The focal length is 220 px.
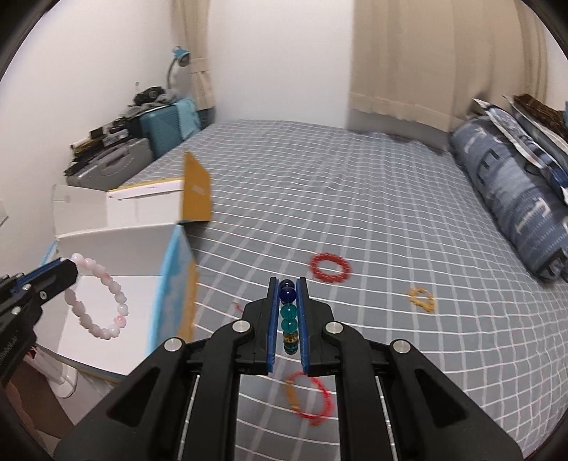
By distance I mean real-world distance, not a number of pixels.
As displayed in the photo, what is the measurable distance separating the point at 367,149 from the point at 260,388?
0.980 m

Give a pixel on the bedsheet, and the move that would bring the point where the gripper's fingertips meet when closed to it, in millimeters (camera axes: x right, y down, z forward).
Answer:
[373,198], offset (256, -136, 506)

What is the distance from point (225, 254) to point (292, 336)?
334 millimetres

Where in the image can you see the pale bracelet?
(103, 298)

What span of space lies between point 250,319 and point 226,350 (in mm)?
23

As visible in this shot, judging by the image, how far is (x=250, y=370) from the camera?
6.3 cm

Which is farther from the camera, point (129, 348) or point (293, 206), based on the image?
point (293, 206)

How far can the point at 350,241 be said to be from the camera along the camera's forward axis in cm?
47.3

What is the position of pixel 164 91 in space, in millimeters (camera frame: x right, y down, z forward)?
(-714, -794, 910)

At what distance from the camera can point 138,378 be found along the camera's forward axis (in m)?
0.043

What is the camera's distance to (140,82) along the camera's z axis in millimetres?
839

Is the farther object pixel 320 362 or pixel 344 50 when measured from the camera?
pixel 344 50

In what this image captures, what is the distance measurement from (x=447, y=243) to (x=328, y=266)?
344 millimetres

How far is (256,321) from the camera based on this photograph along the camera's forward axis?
84 millimetres

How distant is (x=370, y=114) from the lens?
990 millimetres

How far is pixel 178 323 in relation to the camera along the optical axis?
246mm

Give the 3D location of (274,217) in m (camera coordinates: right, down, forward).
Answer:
(-0.037, -0.032, 0.537)

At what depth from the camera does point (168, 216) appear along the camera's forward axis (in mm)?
512

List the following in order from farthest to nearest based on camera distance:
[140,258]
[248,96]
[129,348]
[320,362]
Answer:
[248,96]
[140,258]
[129,348]
[320,362]
